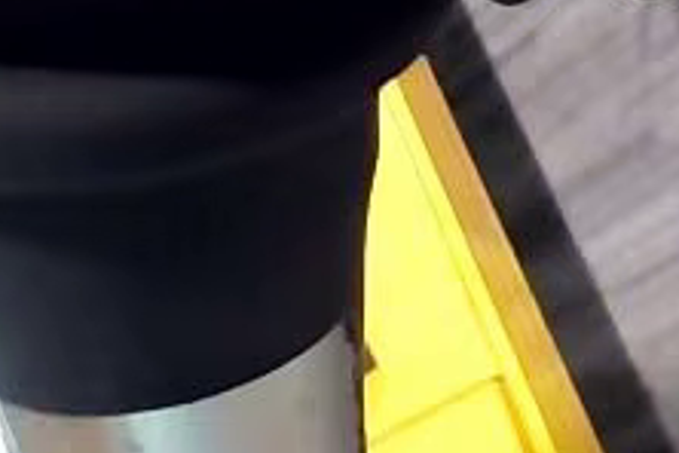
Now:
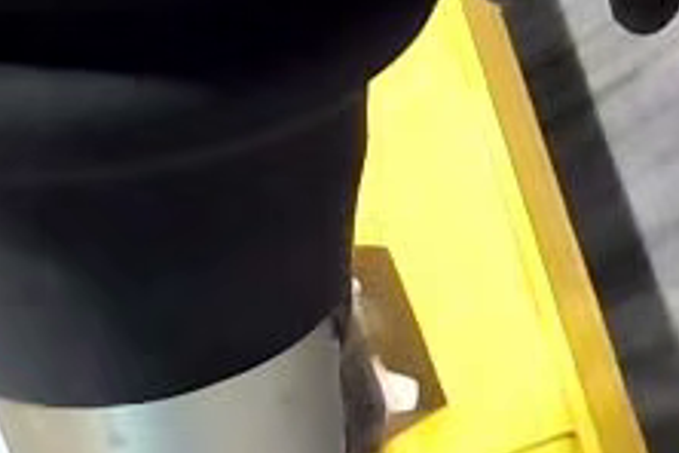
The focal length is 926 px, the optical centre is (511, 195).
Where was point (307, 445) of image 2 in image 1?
on the gripper
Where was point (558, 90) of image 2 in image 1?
[458, 63]
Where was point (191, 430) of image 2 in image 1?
on the gripper
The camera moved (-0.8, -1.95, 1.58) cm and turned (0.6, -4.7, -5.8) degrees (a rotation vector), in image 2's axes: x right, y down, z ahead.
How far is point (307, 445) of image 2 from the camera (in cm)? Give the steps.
In image 1: it moves with the camera, so can't triangulate
Depth ≈ 9.0 cm
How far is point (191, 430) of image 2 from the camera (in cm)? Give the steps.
In image 1: it moves with the camera, so can't triangulate
Depth ≈ 7.9 cm
